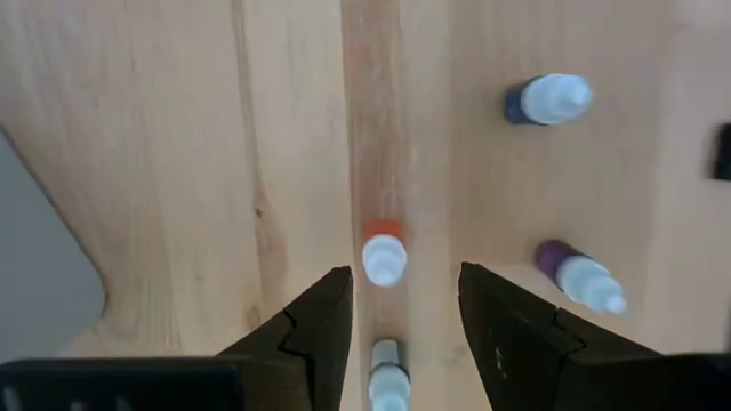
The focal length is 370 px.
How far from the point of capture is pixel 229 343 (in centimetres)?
19.6

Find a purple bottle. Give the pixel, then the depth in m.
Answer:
[577, 274], 0.147 m

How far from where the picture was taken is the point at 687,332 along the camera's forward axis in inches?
7.41

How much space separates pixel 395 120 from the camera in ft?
0.553

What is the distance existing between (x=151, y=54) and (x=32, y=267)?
0.104 m

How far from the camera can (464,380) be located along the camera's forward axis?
197 millimetres

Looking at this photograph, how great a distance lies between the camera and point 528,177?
6.81 inches

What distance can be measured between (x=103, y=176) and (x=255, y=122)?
0.080 m

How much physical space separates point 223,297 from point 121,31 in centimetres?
13.2

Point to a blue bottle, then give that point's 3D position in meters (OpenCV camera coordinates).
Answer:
[548, 99], at (0.064, -0.039, 0.131)

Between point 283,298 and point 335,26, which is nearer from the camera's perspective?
point 335,26

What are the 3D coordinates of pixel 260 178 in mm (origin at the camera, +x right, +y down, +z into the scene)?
(-51, -15, 176)

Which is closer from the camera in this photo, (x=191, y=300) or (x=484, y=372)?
(x=484, y=372)

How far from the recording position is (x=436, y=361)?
195mm

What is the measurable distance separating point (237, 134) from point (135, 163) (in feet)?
0.172

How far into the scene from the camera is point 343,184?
17.6 centimetres

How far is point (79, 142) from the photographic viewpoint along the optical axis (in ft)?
0.571

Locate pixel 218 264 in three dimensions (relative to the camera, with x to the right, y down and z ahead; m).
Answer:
(-0.076, 0.028, 0.186)

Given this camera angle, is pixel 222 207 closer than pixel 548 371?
No

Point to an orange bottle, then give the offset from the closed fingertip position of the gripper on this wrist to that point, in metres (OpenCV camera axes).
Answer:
(384, 254), offset (-0.004, -0.001, 0.039)
